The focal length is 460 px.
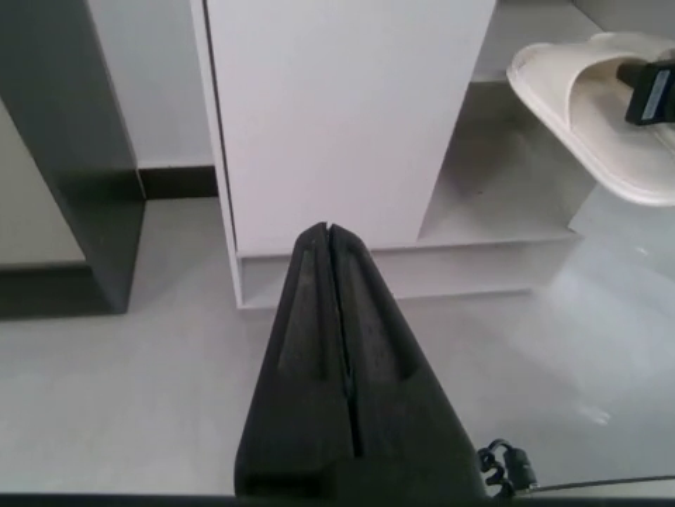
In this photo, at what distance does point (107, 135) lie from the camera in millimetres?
733

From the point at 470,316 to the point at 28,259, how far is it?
75.1cm

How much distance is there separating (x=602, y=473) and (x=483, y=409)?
7.38 inches

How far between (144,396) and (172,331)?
121 millimetres

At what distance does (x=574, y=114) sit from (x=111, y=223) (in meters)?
0.67

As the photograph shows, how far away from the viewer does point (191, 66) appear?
2.493ft

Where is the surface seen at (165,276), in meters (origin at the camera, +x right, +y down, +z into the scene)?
(-0.330, 0.045, 0.848)

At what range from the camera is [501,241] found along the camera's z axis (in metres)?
0.76

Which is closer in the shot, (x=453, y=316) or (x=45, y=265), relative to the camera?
(x=45, y=265)

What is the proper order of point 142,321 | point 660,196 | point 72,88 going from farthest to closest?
1. point 142,321
2. point 72,88
3. point 660,196

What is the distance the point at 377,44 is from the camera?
0.48 metres

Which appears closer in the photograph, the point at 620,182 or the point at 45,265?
the point at 620,182

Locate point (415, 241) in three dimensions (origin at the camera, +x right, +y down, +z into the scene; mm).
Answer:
(122, -18, 741)

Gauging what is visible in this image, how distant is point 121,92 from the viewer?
781mm

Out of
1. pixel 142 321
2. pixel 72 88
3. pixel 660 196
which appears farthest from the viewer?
pixel 142 321

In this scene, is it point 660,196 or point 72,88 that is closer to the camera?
point 660,196

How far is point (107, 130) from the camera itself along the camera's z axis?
73.5 cm

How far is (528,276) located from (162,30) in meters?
0.78

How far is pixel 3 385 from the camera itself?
682 millimetres

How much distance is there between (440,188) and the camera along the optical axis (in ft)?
2.65

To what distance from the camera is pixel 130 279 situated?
32.24 inches

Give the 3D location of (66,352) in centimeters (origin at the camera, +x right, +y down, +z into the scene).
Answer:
(-46.0, 16.9, 72.9)

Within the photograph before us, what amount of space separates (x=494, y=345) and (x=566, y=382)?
0.415ft
